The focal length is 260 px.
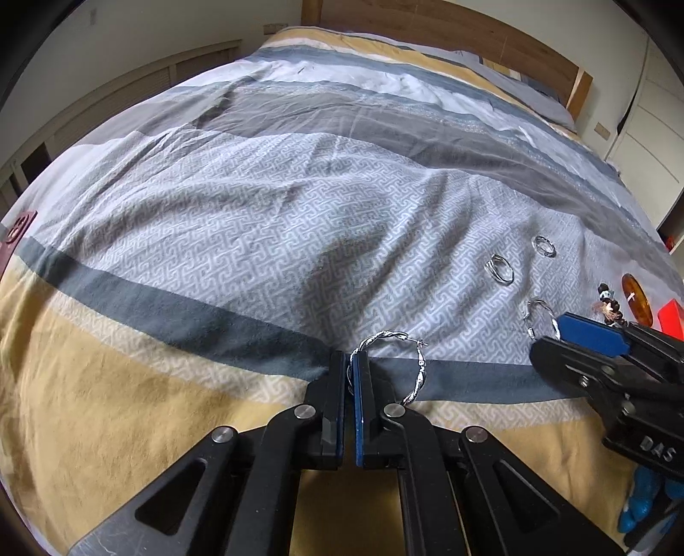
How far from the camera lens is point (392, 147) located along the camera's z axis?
0.215 meters

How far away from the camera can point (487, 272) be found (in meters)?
0.144

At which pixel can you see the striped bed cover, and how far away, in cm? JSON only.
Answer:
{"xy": [240, 239], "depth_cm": 13.0}

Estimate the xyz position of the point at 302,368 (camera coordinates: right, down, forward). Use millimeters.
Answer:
(-18, 30, 101)

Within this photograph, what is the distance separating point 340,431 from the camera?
0.075m

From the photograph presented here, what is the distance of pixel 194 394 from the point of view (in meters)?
0.088

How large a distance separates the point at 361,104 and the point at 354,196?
226 millimetres

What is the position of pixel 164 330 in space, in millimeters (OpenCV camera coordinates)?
(-84, 18, 98)

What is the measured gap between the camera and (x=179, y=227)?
5.06 inches

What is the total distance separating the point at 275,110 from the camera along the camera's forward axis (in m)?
0.248

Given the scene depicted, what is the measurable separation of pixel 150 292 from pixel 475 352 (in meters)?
0.164

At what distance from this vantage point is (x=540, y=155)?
0.347 m

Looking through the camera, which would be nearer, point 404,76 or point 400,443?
point 400,443

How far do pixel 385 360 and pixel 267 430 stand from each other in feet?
0.188

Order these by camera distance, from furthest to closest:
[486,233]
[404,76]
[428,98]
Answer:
1. [404,76]
2. [428,98]
3. [486,233]

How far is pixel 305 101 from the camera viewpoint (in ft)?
0.900

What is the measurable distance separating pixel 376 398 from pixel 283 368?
0.126ft

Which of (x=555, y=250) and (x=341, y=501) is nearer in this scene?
(x=341, y=501)
